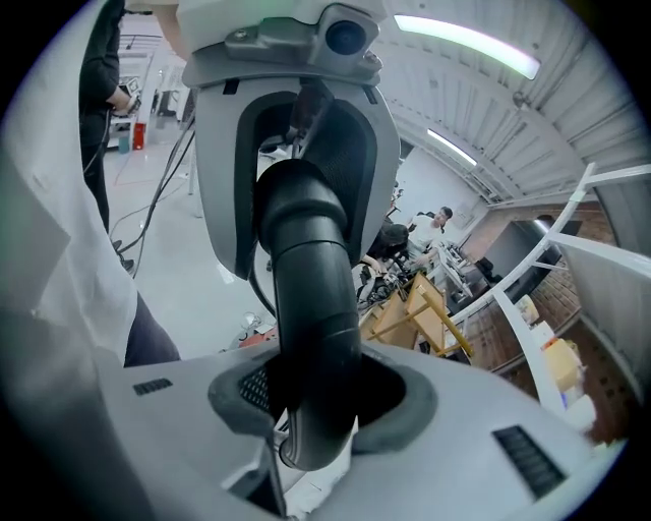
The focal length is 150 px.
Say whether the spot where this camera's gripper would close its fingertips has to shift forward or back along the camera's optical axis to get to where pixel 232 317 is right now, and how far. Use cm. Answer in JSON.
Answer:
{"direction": "forward", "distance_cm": 72.7}

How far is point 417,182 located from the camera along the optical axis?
12.316 ft

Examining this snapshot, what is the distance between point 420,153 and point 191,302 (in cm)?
573.8

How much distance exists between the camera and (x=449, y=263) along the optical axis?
1.763 metres

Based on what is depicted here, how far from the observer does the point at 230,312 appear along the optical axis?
2.779 ft

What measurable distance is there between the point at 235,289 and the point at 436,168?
17.563ft

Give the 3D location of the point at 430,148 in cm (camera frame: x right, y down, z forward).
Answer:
(290.5, -319.4, 310.6)

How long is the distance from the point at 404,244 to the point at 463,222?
3.799 metres

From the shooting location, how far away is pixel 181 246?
3.032ft

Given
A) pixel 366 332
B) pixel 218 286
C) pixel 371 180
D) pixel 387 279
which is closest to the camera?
pixel 371 180

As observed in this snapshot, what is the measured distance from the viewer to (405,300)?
3.629 feet

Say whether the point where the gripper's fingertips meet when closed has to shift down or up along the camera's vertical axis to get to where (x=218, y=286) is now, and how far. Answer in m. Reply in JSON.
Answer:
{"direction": "down", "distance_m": 0.094}

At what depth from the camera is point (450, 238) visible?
3.563 m

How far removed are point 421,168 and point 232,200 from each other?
531.7cm

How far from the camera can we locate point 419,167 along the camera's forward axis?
3.611 m

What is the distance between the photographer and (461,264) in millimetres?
2052

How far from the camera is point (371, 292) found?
4.231 feet

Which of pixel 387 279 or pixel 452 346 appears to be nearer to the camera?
pixel 452 346

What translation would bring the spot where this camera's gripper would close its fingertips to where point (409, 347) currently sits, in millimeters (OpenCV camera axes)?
(501, 431, 660)

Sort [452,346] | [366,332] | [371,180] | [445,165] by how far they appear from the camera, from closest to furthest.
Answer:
1. [371,180]
2. [452,346]
3. [366,332]
4. [445,165]

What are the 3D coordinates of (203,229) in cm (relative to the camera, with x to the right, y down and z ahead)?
(-106.6, -31.1, 113.7)

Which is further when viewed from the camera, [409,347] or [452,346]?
[409,347]

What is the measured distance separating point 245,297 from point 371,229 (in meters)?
1.077

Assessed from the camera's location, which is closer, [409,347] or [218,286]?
[409,347]

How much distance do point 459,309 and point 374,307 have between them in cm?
90.1

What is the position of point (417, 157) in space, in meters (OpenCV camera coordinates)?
(2.727, -3.155, 3.564)

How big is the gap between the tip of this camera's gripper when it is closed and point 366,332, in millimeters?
1272
